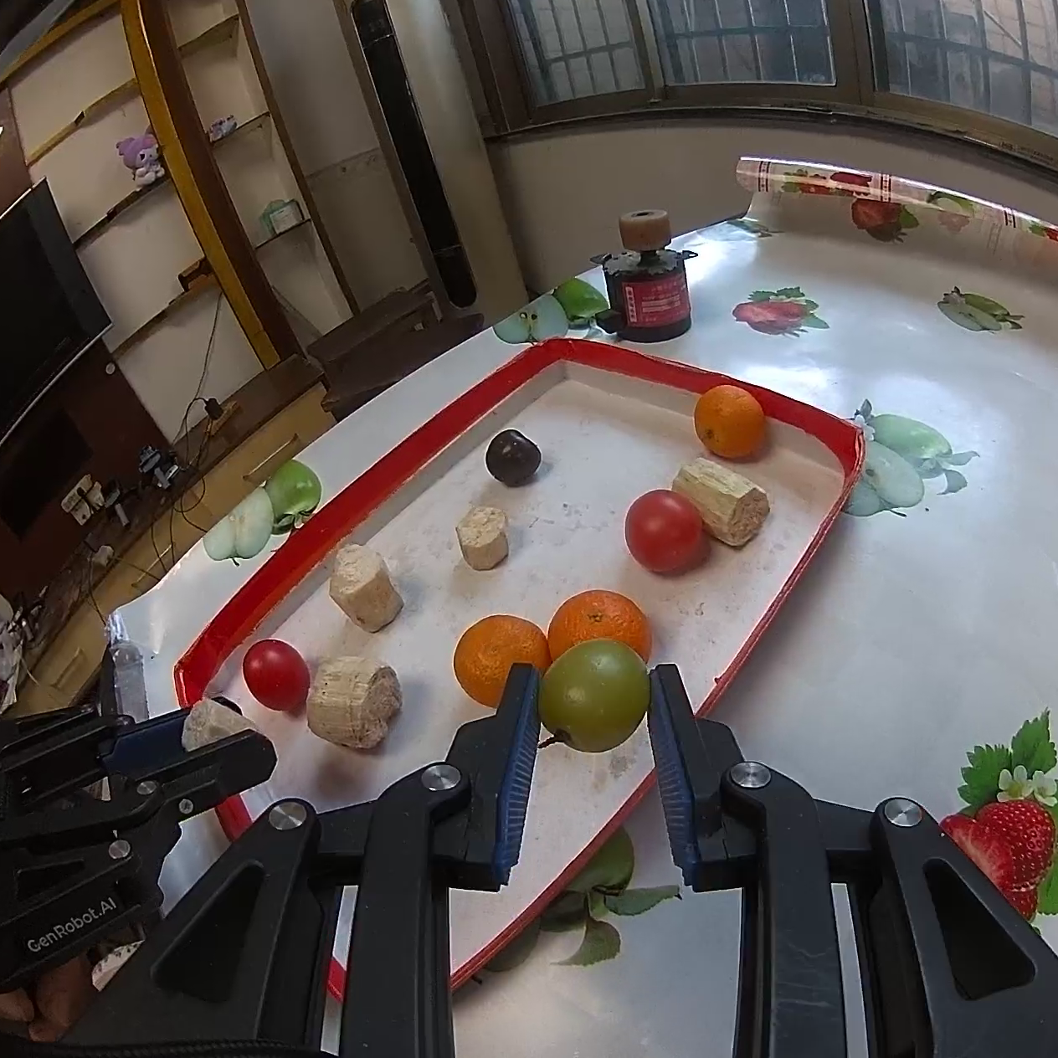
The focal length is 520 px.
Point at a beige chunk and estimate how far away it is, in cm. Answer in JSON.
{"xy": [732, 504], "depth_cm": 19.7}
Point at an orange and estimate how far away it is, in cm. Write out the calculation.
Location: (490, 644)
Opposite edges: (460, 683), (536, 625)
Apparent span = √((536 − 460)² + (683 − 625)²) = 96 px
Real span ≈ 3.4 cm
Distance from the camera = focal length × real span / apparent span = 520 × 3.4 / 96 = 18.4 cm
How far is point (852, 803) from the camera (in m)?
0.14
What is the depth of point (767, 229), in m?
0.46
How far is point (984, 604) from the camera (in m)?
0.17
